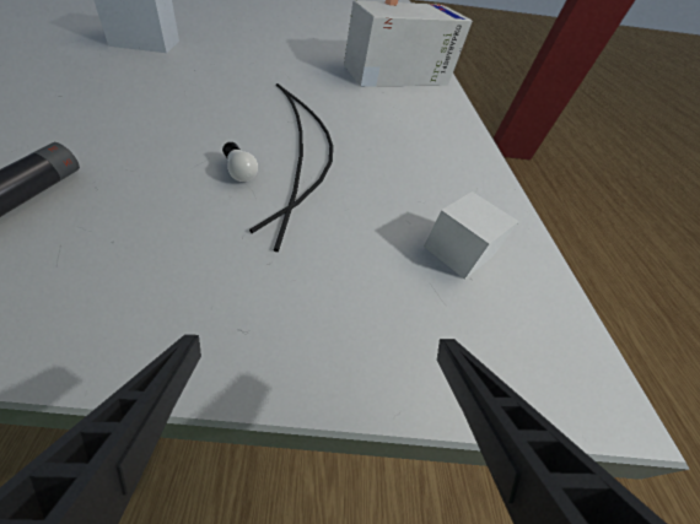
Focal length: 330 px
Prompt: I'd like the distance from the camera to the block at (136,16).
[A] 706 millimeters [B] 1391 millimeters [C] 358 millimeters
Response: [C]

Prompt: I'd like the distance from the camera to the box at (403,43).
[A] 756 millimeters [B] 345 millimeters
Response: [B]

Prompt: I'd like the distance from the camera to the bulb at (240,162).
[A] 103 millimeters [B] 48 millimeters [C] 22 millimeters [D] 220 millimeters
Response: [D]

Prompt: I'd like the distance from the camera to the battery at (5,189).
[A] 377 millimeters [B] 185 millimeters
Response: [B]

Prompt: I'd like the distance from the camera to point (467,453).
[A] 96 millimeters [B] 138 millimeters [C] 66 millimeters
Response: [B]

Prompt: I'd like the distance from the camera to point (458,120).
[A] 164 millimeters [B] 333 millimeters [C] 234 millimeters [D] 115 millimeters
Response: [B]

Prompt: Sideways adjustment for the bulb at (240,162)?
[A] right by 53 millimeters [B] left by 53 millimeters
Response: [B]

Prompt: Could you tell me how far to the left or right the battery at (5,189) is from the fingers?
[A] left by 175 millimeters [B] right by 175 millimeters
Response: [A]

